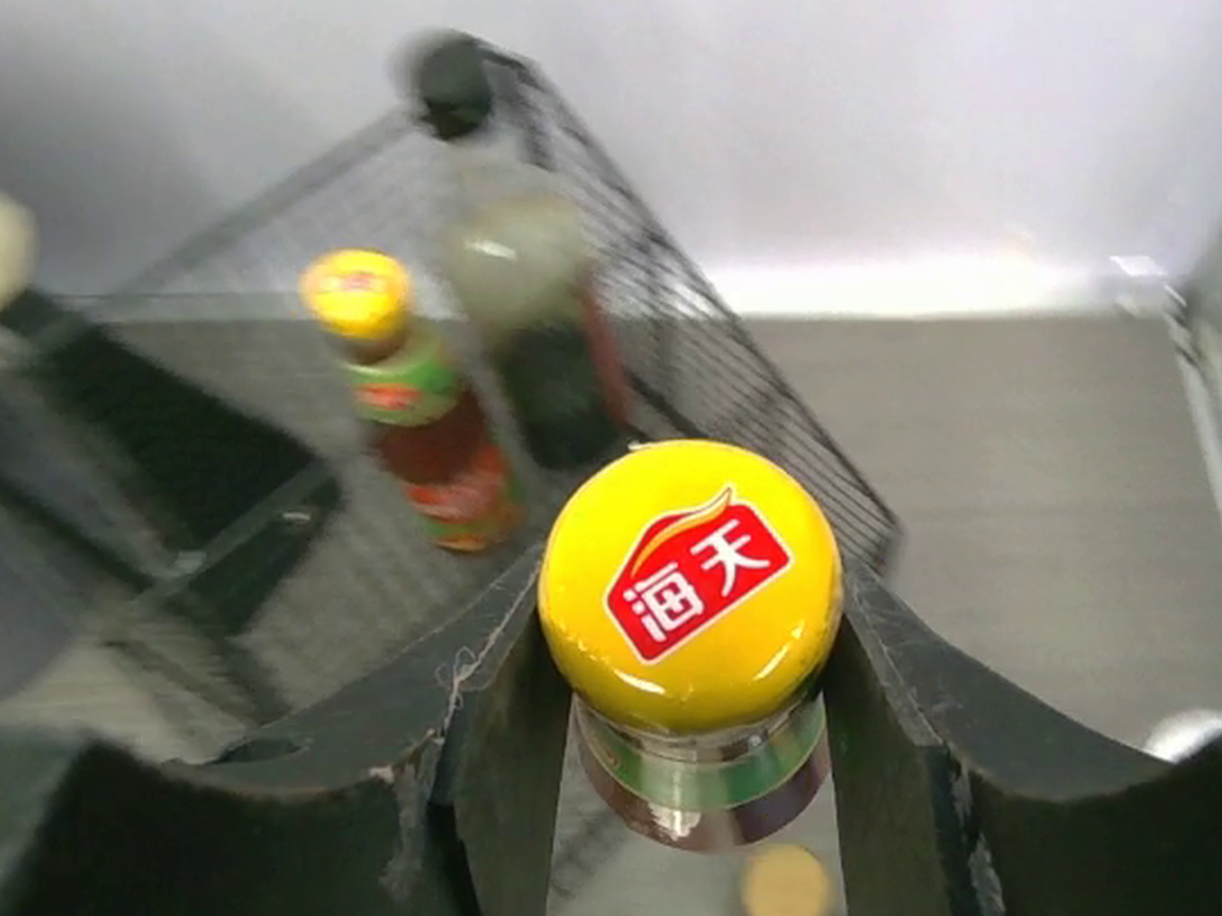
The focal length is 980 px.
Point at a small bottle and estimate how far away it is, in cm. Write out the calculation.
Pixel: (416, 400)
Edges: (365, 421), (462, 376)
Span in pixels = √((462 - 365)² + (421 - 376)²) = 107 px
Actual span ≈ 4.4 cm
Distance = focal length · actual span / span in pixels = 980 · 4.4 / 107 = 40.3 cm
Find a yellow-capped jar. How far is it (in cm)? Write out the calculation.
Pixel: (690, 567)
Edges: (549, 643), (830, 643)
Span in pixels = 830 - 549 = 281 px
Actual span ≈ 3.1 cm
Distance = focal length · actual span / span in pixels = 980 · 3.1 / 281 = 10.8 cm
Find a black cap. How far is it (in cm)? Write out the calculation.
Pixel: (450, 80)
Edges: (440, 34), (465, 135)
Span in pixels = √((465 - 440)² + (135 - 34)²) = 104 px
Actual span ≈ 3.5 cm
Distance = focal length · actual span / span in pixels = 980 · 3.5 / 104 = 33.0 cm
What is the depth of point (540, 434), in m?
0.488
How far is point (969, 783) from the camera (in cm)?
6.3
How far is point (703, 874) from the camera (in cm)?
46.4
